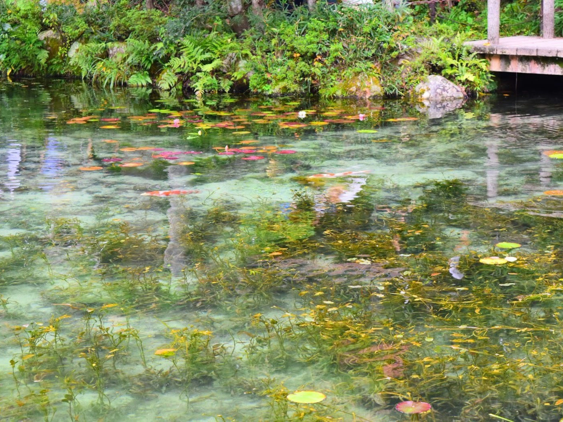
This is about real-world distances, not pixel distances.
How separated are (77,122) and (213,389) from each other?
6.38 metres

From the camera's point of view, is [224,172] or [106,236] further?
[224,172]

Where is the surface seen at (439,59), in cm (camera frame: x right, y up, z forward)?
(206, 198, 954)

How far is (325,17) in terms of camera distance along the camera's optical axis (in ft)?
34.3

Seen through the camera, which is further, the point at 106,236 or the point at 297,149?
the point at 297,149

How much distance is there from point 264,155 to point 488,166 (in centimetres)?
184

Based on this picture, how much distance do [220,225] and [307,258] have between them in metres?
0.80

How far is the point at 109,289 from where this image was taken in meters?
3.33

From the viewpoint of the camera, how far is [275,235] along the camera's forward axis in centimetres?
401

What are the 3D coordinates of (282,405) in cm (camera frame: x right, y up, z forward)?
(0, -62, 233)

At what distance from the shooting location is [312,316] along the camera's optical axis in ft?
9.70

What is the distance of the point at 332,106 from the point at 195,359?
6.77m

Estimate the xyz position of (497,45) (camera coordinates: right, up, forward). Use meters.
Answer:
(2.74, 2.10, 9.29)

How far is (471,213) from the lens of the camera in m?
4.26

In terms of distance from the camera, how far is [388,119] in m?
7.91

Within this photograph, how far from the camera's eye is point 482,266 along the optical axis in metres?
3.42

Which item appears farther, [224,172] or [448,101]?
[448,101]

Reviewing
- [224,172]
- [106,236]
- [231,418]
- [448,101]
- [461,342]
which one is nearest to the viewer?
[231,418]

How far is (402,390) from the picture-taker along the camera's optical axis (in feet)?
7.82

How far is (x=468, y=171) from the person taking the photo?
5319 millimetres

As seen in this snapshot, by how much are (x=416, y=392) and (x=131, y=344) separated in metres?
1.09

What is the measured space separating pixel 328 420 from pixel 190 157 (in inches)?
164

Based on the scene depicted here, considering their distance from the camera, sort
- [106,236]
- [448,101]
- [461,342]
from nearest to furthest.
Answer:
[461,342] → [106,236] → [448,101]
